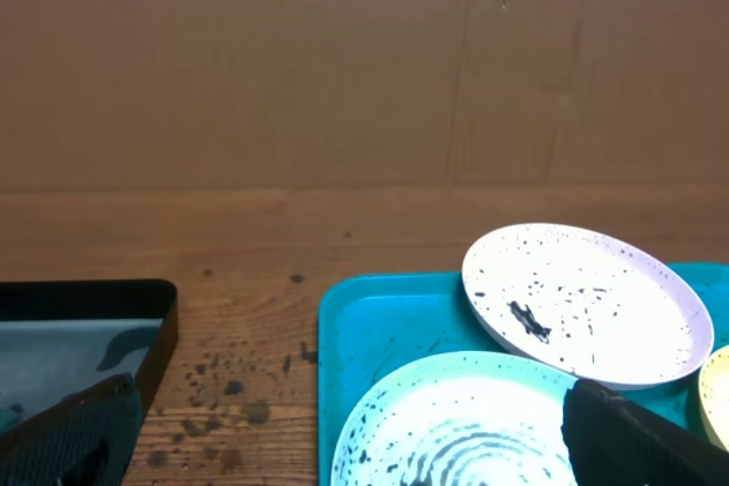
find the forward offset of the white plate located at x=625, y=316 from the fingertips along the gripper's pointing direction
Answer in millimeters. About 221 millimeters.
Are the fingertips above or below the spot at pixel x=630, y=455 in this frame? In the frame, the fingertips are above the spot at pixel x=630, y=455.
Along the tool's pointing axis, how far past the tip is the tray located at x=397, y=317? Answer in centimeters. Estimated 23 centimeters.
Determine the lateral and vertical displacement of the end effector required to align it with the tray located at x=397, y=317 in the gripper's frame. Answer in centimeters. To center the tray located at x=397, y=317 on the tool axis, the gripper moves 4 centimeters to the right and 14 centimeters down.
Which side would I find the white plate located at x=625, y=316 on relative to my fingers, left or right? Right, judging by the image.
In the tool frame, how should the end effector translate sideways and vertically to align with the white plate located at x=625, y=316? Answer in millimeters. Go 222 millimeters to the right and 136 millimeters down.
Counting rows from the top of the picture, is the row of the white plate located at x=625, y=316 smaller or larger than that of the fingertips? The row number is smaller for the white plate located at x=625, y=316.
